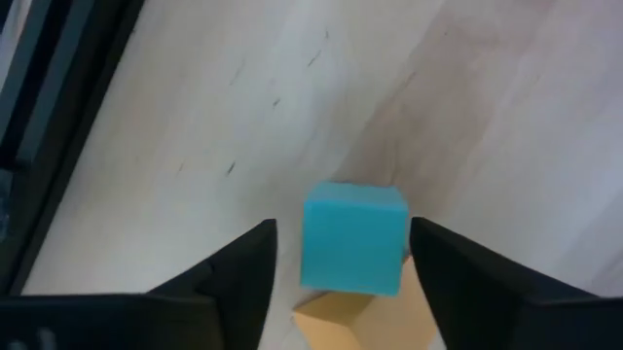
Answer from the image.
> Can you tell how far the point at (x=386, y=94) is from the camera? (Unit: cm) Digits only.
11.8
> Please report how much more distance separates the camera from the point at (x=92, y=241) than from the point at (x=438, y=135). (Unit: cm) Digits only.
2.6
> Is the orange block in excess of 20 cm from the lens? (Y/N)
N
